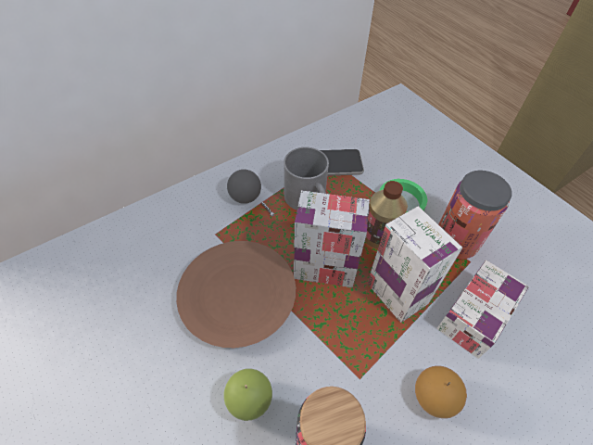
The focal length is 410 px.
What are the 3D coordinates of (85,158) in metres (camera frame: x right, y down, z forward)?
(-0.442, -0.135, 0.865)

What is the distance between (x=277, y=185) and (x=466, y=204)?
1.213ft

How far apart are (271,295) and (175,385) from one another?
19.9 cm

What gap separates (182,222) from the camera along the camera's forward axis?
79.1cm

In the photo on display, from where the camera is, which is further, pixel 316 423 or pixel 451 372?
pixel 451 372

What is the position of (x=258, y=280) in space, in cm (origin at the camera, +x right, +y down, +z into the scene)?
(-6.6, 10.0, 71.3)

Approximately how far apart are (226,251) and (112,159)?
0.379 metres

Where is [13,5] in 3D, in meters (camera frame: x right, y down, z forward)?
(-0.427, -0.328, 0.622)

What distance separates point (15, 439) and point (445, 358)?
0.626 m

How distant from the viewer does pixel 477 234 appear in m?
0.682

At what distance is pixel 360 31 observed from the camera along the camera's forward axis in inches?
42.64

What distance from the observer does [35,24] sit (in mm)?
655

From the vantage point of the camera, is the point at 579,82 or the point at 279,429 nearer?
the point at 279,429

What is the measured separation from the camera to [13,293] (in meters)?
0.696

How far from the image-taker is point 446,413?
550mm

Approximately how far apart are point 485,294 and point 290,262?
1.054 ft

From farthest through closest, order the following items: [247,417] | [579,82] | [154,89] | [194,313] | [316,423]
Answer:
[579,82] > [154,89] > [194,313] > [247,417] > [316,423]

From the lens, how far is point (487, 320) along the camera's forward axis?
0.611 m

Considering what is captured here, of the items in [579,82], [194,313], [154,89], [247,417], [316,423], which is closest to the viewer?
[316,423]

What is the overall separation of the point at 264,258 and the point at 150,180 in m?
0.442

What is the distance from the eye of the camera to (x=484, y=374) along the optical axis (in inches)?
24.69

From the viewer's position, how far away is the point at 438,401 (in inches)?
21.62

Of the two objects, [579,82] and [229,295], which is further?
[579,82]
